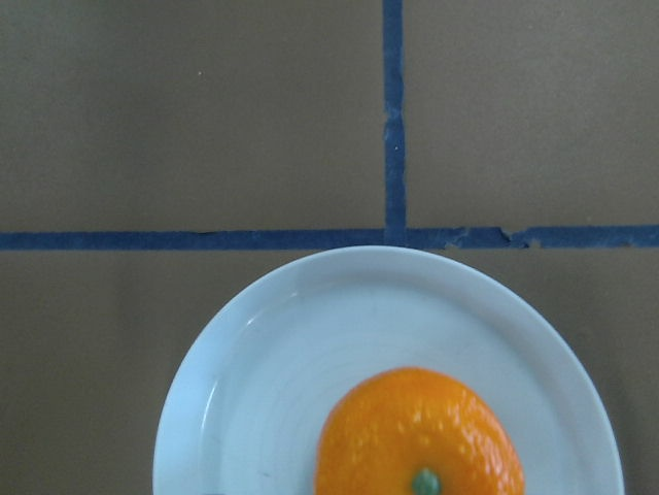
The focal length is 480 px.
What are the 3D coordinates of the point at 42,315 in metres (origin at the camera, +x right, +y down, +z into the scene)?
(-0.151, 0.036, 0.249)

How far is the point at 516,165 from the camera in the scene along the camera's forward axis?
22.0 centimetres

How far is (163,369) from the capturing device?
23.4 cm

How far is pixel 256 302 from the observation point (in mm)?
216

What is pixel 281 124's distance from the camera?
0.24m

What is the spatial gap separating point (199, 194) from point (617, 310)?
0.664ft

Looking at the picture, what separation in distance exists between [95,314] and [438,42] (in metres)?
0.22

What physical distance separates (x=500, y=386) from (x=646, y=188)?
108 mm

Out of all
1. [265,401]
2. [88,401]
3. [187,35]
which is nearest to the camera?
[265,401]

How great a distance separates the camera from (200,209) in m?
0.24

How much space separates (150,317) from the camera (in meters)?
0.24

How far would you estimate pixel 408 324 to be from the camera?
21.1 cm

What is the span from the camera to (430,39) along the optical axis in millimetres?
236

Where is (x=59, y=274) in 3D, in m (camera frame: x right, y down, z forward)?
(-0.143, 0.015, 0.251)

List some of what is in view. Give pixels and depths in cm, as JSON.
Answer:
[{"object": "plate", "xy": [268, 371], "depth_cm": 21.8}]

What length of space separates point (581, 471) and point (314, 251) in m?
0.15

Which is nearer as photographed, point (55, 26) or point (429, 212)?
point (429, 212)

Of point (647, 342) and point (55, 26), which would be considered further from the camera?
point (55, 26)
